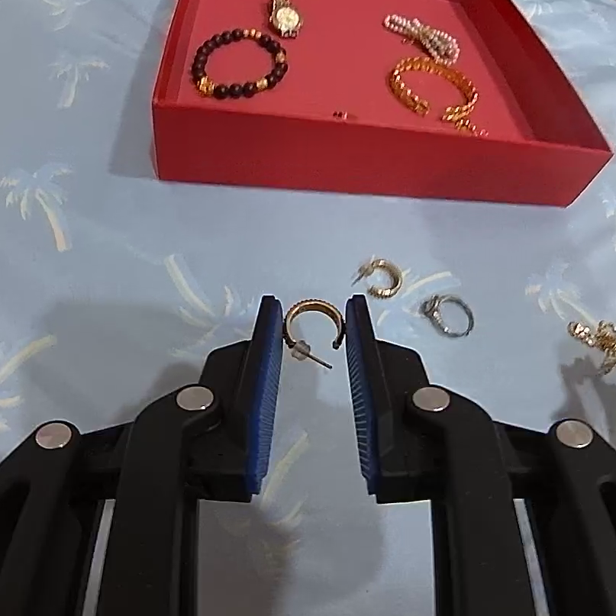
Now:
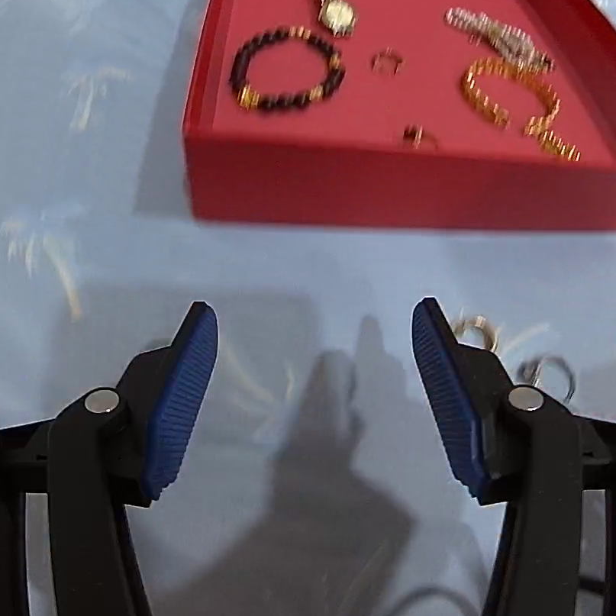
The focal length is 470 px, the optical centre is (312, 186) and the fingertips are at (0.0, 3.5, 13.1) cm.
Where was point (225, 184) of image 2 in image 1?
[185, 151]
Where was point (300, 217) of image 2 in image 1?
[245, 178]
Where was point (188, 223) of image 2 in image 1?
[153, 181]
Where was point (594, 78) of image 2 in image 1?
[515, 74]
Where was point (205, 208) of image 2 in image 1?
[168, 171]
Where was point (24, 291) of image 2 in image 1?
[18, 233]
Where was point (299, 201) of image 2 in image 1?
[243, 163]
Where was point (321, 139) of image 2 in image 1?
[267, 113]
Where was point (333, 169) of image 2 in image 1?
[277, 141]
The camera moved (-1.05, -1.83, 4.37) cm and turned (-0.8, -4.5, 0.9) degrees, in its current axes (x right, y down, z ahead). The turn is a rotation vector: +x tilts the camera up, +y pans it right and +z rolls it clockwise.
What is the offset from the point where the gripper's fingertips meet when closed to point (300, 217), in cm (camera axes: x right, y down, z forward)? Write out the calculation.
Match in image 1: (245, 178)
Lens distortion: small
Without the rotation = (245, 178) rotated by (0.8, 4.5, -0.9) degrees = (282, 172)
Disparity in y = 172 - 217 = -45 px
Pixels from centre = 172 - 186 = -14 px
Depth = (focal length · move down - pixels from centre · move ahead) / disparity = (470 · (-1.83) - (-14) · 4.37) / (-45) = (-860.1 - (-61.18)) / (-45) = -798.92 / (-45) = 17.8 cm
Right of the camera = (x - centre x) · depth / focal length = (300 - 312) · 17.8 / 470 = -0.5 cm
Down from the camera = (y - centre y) · depth / focal length = (217 - 186) · 17.8 / 470 = 1.2 cm
Offset = (right, down, depth) - fingertips = (-0.5, 1.2, 17.8) - (0.0, 3.5, 13.1) = (-0.5, -2.3, 4.7) cm
If I closed now, would that point be between the fingertips? no
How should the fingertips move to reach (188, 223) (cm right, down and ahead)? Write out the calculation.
Match in image 1: (153, 181)
Lens distortion: small
Without the rotation = (153, 181) rotated by (0.8, 4.5, -0.9) degrees = (193, 177)
Disparity in y = 177 - 223 = -46 px
Pixels from centre = 177 - 186 = -9 px
Depth = (focal length · move down - pixels from centre · move ahead) / disparity = (470 · (-1.83) - (-9) · 4.37) / (-46) = (-860.1 - (-39.33)) / (-46) = -820.77 / (-46) = 17.8 cm
Right of the camera = (x - centre x) · depth / focal length = (188 - 312) · 17.8 / 470 = -4.7 cm
Down from the camera = (y - centre y) · depth / focal length = (223 - 186) · 17.8 / 470 = 1.4 cm
Offset = (right, down, depth) - fingertips = (-4.7, 1.4, 17.8) - (0.0, 3.5, 13.1) = (-4.7, -2.1, 4.7) cm
If I closed now, would that point be between the fingertips? no
